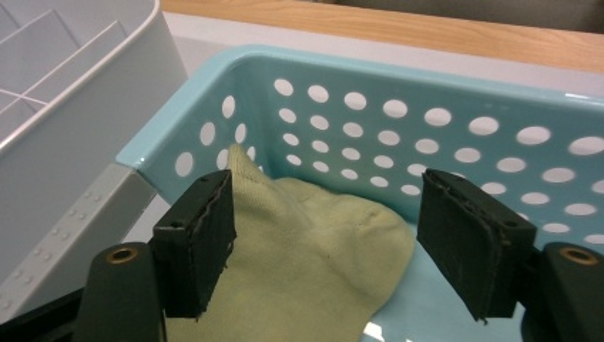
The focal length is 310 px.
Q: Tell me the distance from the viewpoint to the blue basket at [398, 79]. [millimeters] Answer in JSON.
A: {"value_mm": 104}
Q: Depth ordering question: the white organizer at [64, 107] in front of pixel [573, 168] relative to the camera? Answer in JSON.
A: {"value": false}
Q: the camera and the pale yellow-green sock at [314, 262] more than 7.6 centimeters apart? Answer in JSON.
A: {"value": true}
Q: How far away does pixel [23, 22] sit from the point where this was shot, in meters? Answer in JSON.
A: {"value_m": 0.241}
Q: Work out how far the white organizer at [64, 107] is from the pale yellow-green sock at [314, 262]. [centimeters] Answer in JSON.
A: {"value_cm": 11.9}
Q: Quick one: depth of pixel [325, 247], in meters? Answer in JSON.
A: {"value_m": 0.126}
